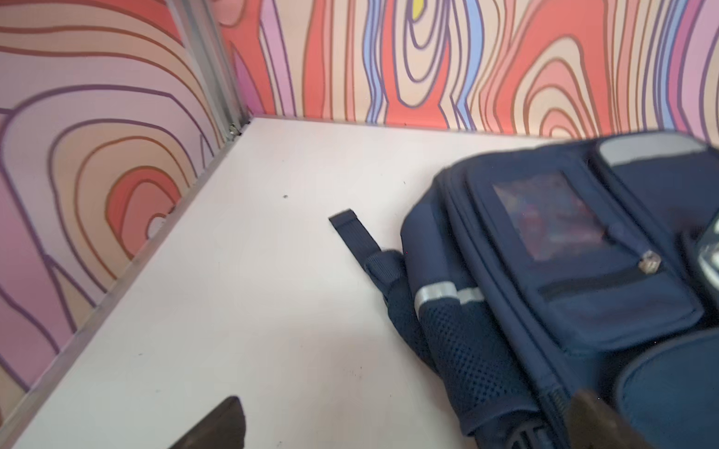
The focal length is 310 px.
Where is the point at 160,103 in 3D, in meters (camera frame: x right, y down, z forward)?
(-0.224, -0.128, 0.391)

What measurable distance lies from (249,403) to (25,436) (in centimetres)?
13.9

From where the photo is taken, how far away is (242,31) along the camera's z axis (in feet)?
1.43

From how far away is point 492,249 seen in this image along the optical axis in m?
0.22

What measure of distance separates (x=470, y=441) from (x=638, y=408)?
0.09 meters

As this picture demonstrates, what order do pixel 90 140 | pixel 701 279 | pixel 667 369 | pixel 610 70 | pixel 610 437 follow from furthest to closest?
pixel 610 70 → pixel 90 140 → pixel 701 279 → pixel 667 369 → pixel 610 437

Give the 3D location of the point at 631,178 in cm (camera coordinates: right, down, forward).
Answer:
(24.6, -3.9, 25.7)

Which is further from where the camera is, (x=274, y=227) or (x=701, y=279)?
(x=274, y=227)

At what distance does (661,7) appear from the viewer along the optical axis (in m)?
0.32

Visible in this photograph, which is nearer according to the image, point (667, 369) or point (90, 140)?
point (667, 369)

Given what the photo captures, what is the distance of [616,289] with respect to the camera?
19.2cm

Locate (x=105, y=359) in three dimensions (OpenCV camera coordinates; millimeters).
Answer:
(-185, 94, 248)

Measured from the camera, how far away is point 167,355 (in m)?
0.24

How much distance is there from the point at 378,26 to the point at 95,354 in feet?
1.37

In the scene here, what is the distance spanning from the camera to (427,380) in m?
0.21

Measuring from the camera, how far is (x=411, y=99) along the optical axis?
44.5cm

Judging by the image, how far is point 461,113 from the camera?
44.2cm

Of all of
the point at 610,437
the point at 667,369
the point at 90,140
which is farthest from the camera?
the point at 90,140

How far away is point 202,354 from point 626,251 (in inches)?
12.90

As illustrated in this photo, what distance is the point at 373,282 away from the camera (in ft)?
0.83

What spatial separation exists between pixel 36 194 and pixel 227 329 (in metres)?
0.18

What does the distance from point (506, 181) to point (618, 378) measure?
16.1 centimetres

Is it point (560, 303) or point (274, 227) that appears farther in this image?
point (274, 227)
